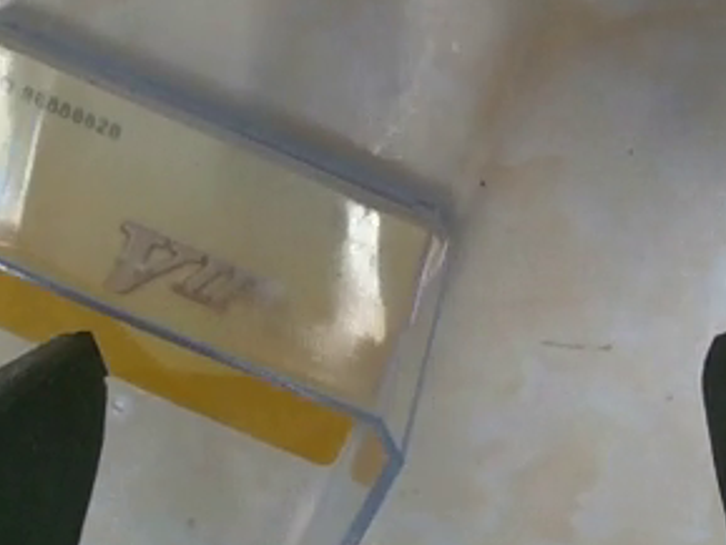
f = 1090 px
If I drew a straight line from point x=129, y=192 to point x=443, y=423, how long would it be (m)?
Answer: Close to 0.073 m.
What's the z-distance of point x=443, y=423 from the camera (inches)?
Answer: Roughly 8.3 in.
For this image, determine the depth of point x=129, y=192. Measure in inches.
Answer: 7.9 in, roughly.
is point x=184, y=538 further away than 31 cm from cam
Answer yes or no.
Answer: No.
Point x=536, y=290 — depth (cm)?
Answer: It's roughly 19.3 cm from the lens.
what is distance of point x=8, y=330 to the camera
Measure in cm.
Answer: Close to 22.2 cm.
